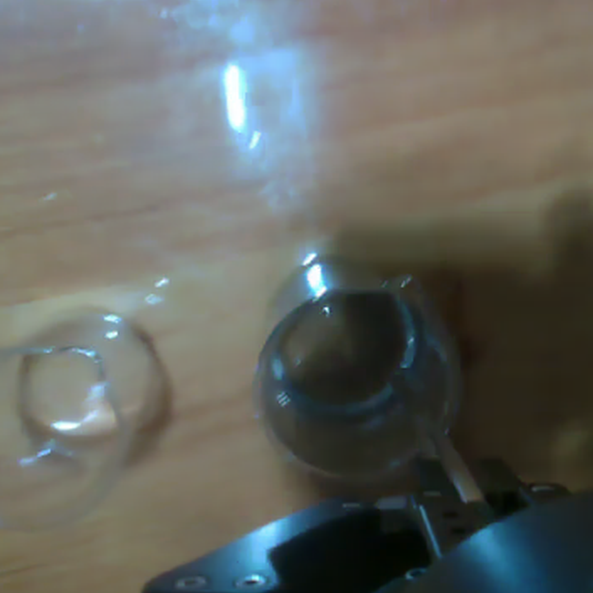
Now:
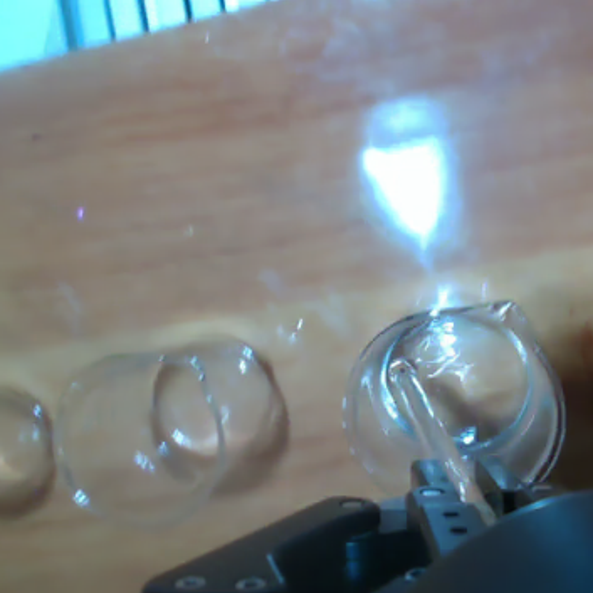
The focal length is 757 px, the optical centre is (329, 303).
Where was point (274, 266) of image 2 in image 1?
[148, 233]
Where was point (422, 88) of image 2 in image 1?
[294, 44]
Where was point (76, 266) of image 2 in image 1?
out of view
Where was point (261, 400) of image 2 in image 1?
[142, 373]
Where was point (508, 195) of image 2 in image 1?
[383, 155]
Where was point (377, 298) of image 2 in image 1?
[258, 262]
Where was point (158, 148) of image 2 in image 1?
[5, 106]
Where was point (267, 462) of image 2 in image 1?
[153, 434]
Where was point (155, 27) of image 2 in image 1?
out of view
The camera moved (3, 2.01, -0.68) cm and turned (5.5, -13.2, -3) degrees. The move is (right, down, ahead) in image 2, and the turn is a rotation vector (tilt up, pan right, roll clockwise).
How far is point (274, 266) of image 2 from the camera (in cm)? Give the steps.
Same point in image 1: (148, 233)
Lens distortion: small
With the camera's turn undone = (148, 233) rotated by (-5.5, 13.2, 3) degrees = (328, 302)
Parallax in x = 328 − 274 = 54 px
Pixels from centre = 328 − 329 = -1 px
Depth = (focal length × move right − pixels from centre × move ahead) ÷ parallax = (757 × 3 − (-1) × (-0.68)) ÷ 54 = (2271 − 0.68) ÷ 54 = 2270.32 ÷ 54 = 42.0 cm
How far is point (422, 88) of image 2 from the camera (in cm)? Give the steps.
Same point in image 1: (294, 44)
Lens distortion: small
With the camera's turn undone = (294, 44) rotated by (-5.5, 13.2, 3) degrees = (480, 122)
Parallax in x = 480 − 422 = 58 px
Pixels from centre = 480 − 329 = 151 px
Depth = (focal length × move right − pixels from centre × move ahead) ÷ parallax = (757 × 3 − 151 × (-0.68)) ÷ 58 = (2271 − (-102.68)) ÷ 58 = 2373.68 ÷ 58 = 40.9 cm
